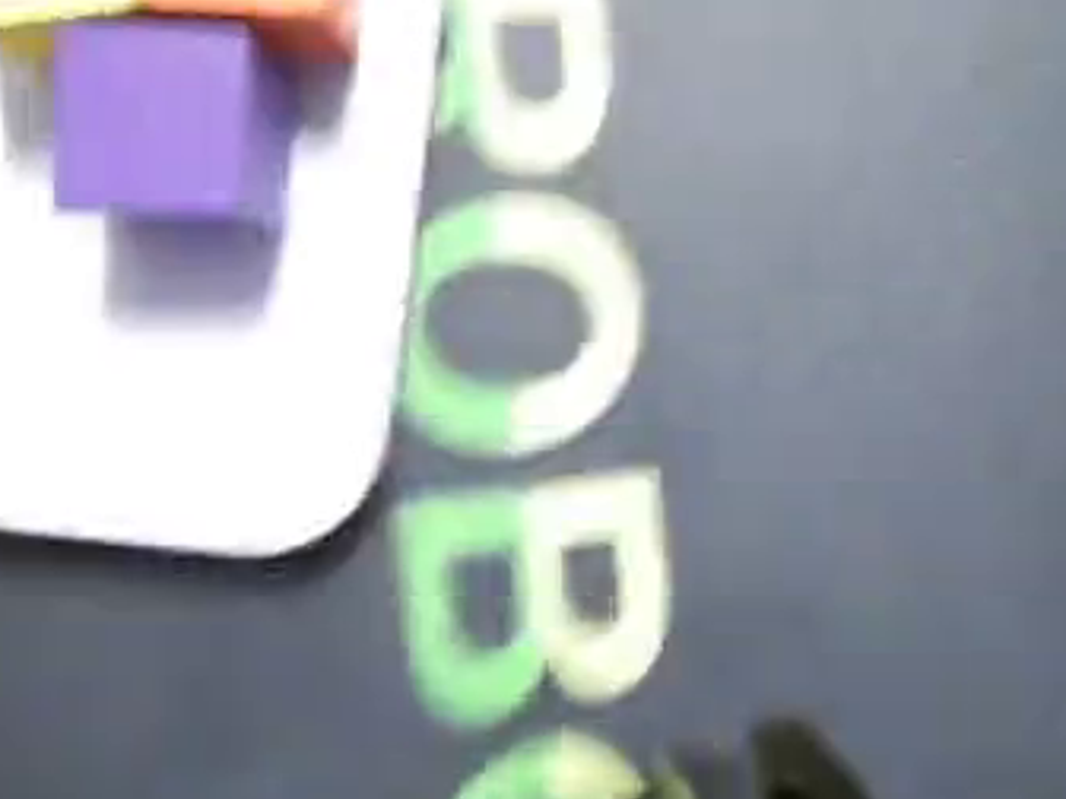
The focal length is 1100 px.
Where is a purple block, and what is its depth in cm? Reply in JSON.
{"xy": [172, 109], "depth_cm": 14.5}
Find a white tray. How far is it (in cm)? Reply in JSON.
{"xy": [30, 369], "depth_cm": 16.0}
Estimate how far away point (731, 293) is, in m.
0.167
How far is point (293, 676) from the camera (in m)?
0.161
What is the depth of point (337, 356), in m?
0.163
